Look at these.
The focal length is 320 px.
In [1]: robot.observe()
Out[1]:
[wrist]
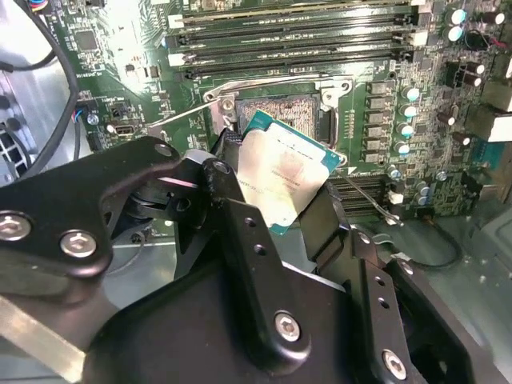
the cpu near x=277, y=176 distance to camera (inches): 5.9
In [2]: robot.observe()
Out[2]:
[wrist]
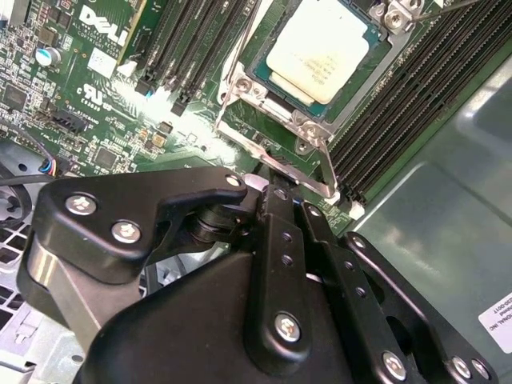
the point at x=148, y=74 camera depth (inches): 6.5
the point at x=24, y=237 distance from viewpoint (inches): 8.8
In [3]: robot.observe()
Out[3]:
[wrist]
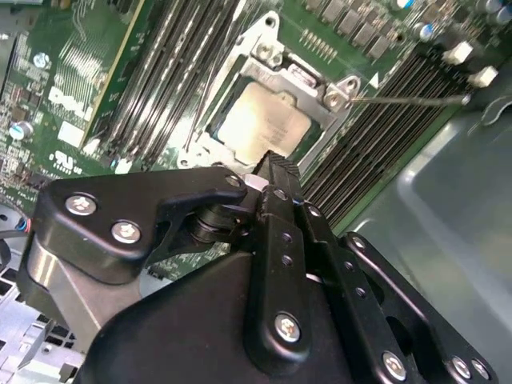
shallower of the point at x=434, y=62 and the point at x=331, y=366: point at x=331, y=366
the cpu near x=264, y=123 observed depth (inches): 7.2
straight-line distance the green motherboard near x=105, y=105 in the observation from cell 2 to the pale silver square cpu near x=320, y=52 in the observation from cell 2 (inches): 5.0
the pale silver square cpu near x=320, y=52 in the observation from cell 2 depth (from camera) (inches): 6.5
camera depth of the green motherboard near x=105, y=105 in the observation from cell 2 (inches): 7.4
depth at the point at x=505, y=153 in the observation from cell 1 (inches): 8.9
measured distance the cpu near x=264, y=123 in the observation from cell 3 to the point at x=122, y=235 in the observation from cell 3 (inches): 5.0
